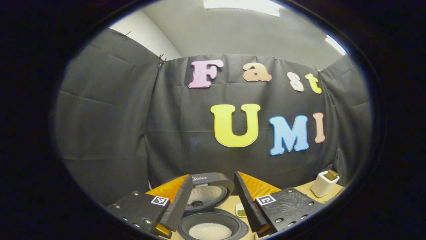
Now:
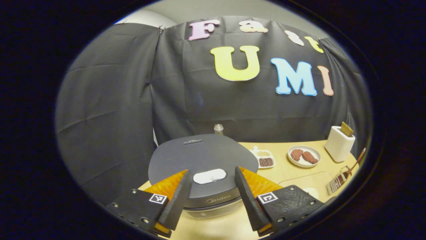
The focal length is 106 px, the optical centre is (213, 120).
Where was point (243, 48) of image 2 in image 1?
[244, 108]
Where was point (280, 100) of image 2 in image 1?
[273, 160]
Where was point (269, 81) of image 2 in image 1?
[265, 143]
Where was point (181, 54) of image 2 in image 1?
[179, 106]
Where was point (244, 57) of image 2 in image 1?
[244, 119]
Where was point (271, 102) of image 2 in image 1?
[264, 163]
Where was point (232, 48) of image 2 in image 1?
[233, 107]
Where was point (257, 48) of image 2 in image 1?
[258, 107]
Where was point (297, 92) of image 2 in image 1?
[289, 150]
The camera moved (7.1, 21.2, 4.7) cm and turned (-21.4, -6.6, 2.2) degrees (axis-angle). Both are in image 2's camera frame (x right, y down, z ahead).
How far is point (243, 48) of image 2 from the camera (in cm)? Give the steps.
Match in image 1: (244, 108)
Lens distortion: too large to triangulate
Depth ~ 55.2 cm
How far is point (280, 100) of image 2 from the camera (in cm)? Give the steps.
Match in image 1: (273, 160)
Lens distortion: too large to triangulate
Depth ~ 57.2 cm
